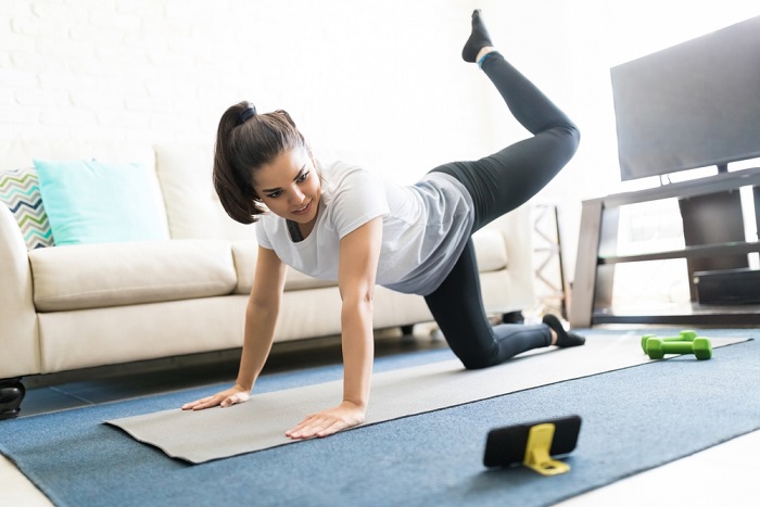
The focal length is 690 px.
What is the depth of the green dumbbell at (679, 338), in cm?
202.1
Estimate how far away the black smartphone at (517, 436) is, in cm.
95.9
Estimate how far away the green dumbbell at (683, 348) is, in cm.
191.0
